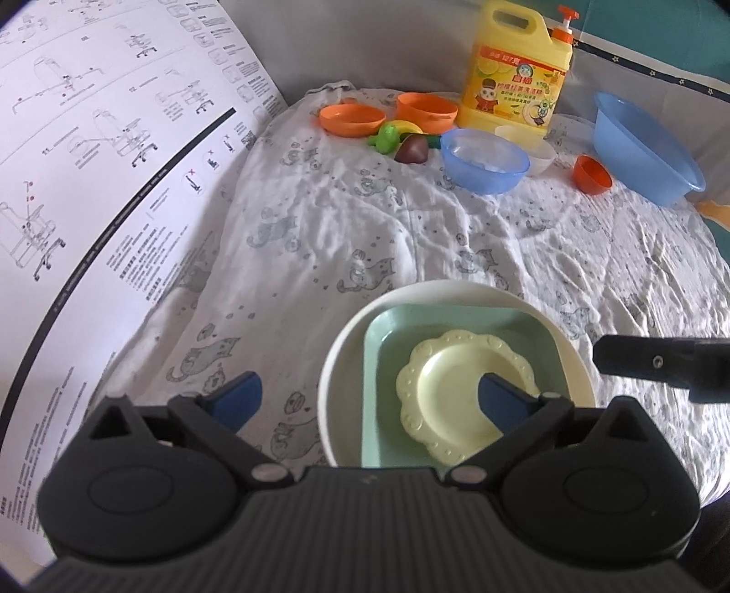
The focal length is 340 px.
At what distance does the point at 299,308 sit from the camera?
0.257m

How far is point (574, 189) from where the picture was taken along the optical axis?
410 millimetres

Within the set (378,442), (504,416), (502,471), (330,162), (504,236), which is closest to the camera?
(502,471)

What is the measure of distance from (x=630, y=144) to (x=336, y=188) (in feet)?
1.563

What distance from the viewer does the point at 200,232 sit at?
1.064 ft

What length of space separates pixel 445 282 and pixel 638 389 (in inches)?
8.14

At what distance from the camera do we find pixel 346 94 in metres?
0.520

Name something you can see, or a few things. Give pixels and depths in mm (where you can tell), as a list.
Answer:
- cat-print cloth (374,228): 313 mm
- small yellow scalloped plate (461,402): 205 mm
- white round plate (438,292): 250 mm
- green square plate (461,319): 243 mm
- yellow detergent bottle (516,69): 378 mm
- blue bowl (484,160)

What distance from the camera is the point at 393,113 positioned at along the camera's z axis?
474 millimetres

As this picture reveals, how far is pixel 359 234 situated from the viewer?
309mm

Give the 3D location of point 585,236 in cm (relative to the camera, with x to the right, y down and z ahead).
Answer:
(26.1, -6.8, 34.6)

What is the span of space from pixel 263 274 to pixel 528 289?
0.231 metres

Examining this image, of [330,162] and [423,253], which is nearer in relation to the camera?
[423,253]

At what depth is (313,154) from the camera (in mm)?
395

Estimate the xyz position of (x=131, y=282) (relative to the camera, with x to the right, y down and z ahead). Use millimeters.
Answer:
(-209, -9, 247)

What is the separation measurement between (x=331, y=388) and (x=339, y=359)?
0.068ft

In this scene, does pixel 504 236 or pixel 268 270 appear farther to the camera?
pixel 504 236

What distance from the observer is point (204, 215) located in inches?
13.18
